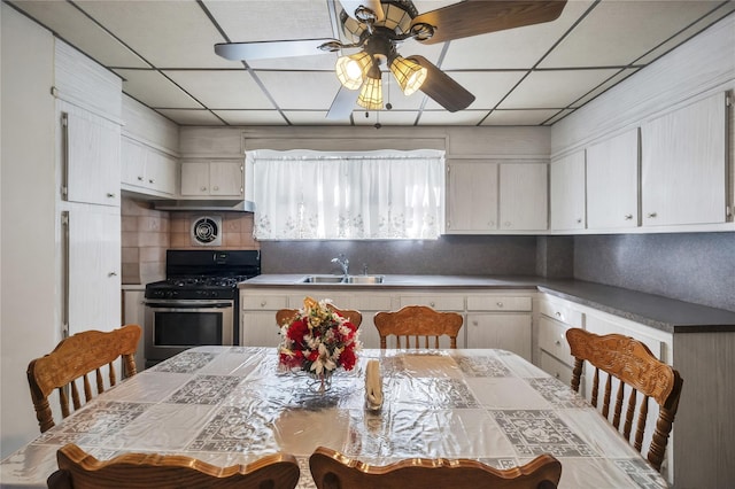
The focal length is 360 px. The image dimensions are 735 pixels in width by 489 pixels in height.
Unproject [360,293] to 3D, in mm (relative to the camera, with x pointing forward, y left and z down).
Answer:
(3090, 64, 421)

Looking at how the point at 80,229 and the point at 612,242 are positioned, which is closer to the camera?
the point at 80,229

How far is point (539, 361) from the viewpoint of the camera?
3000 millimetres

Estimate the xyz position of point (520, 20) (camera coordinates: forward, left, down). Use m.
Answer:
(1.13, -0.48, -0.71)

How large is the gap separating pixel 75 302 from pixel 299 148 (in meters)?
2.15

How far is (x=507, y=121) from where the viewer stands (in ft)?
10.8

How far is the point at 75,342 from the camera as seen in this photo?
1306 millimetres

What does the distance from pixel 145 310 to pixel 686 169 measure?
3.99 m

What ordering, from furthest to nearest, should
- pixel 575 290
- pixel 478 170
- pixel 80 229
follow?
pixel 478 170 → pixel 575 290 → pixel 80 229

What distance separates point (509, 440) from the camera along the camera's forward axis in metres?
0.96

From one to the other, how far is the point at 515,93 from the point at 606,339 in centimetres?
200

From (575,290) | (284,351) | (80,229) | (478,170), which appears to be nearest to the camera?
(284,351)

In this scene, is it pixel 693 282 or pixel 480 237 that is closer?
pixel 693 282

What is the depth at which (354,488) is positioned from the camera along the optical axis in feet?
2.00

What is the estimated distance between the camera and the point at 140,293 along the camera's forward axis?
316cm

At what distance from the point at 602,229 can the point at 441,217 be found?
1.39 m

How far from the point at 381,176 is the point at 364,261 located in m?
0.90

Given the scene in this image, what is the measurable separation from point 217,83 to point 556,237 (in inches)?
130

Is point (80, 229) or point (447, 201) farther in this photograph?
point (447, 201)

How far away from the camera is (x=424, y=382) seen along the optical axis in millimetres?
1336

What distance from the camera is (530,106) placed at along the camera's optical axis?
2914 millimetres

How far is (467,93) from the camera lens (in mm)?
1535

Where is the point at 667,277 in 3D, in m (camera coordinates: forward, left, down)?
(2.44, -2.05, 0.22)
